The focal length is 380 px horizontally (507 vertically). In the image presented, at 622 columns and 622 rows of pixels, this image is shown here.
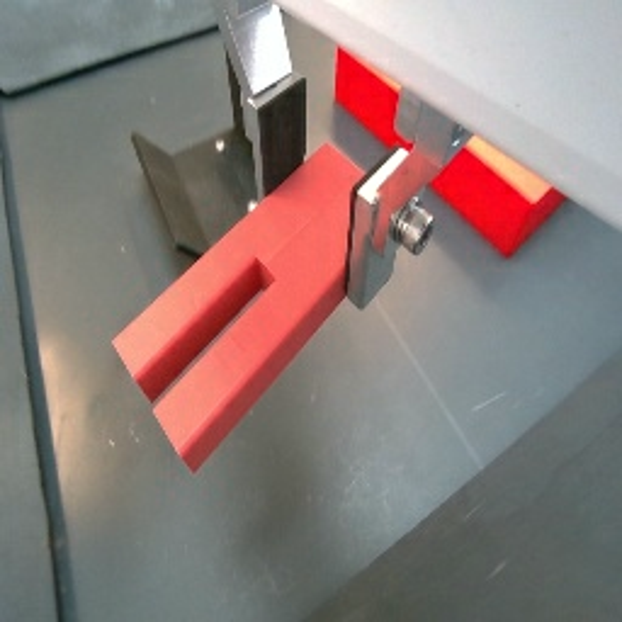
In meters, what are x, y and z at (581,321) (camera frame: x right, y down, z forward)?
(0.220, 0.007, 0.297)

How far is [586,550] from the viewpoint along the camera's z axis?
169 mm

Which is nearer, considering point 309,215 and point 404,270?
point 309,215

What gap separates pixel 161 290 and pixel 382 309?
0.590 feet

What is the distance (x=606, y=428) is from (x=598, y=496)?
5.0 cm

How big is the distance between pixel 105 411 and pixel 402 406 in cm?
20.8

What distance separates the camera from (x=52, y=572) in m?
0.21

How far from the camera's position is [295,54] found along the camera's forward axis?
471mm

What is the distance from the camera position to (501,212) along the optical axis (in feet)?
1.02

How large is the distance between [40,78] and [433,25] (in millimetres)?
520

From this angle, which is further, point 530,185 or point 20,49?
point 20,49

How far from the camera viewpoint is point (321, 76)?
44.9cm

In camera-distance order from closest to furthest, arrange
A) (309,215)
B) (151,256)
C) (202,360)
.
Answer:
(202,360) < (309,215) < (151,256)

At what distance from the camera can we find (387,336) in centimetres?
29.1

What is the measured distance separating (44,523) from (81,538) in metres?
0.02

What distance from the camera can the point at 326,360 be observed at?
0.28m

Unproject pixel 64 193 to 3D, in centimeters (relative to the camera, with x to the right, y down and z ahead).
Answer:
(-23.0, -8.5, 36.1)

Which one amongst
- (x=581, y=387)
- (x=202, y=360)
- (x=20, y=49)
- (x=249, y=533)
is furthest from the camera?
(x=20, y=49)

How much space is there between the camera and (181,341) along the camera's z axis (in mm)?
123

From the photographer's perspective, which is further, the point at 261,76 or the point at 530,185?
the point at 530,185

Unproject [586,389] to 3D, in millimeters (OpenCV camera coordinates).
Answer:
(194, 41, 257)

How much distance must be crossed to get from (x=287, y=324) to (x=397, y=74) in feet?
0.22

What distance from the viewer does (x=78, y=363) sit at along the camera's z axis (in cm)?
28.0
